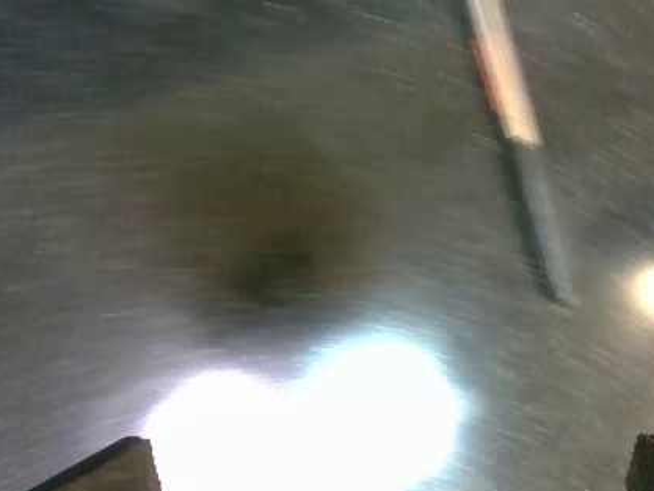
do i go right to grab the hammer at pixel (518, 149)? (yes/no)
Yes
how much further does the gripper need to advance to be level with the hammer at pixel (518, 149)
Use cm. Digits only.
17.0
